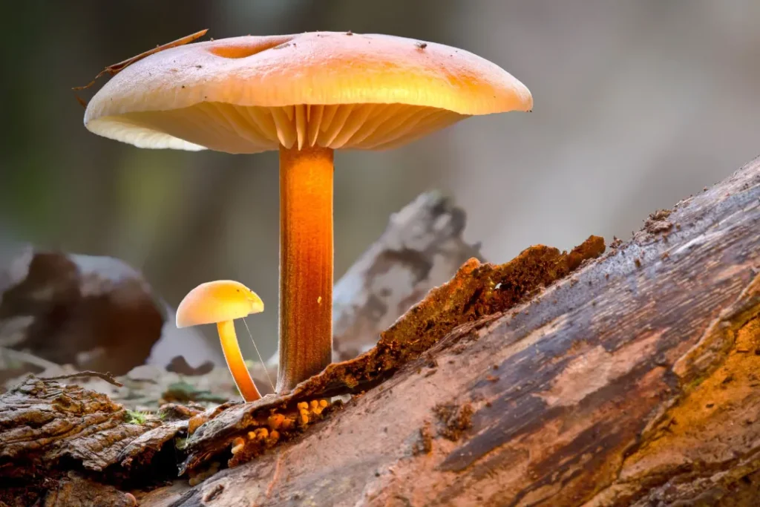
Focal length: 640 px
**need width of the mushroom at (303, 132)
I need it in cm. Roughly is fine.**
5 centimetres.

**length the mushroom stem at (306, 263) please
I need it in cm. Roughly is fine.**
3 centimetres.

